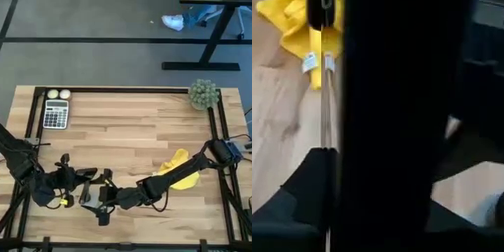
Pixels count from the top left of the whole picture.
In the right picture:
What's the depth to pixel <257, 161>?
(1) 33.1 cm (2) 62.0 cm
(1) 33.1 cm

I need to know: is the yellow microfiber cloth at <290, 16> over 60 cm from the camera?
(1) Yes (2) No
(2) No

which one is more distant pixel <284, 59> or the black smartphone at <404, 80>
(1) pixel <284, 59> (2) the black smartphone at <404, 80>
(1) pixel <284, 59>

How far away does pixel <262, 141> sit from the point where this was shot?
(1) 35.0 cm (2) 24.8 cm
(1) 35.0 cm

What's the as-the-crow-flies distance from the black smartphone at <404, 80> to the yellow microfiber cloth at <290, 16>?
(1) 45.7 cm (2) 10.4 cm (3) 21.8 cm
(1) 45.7 cm

i need the depth for pixel <271, 175>
(1) 147.3 cm (2) 69.3 cm (3) 32.6 cm (4) 313.4 cm
(3) 32.6 cm

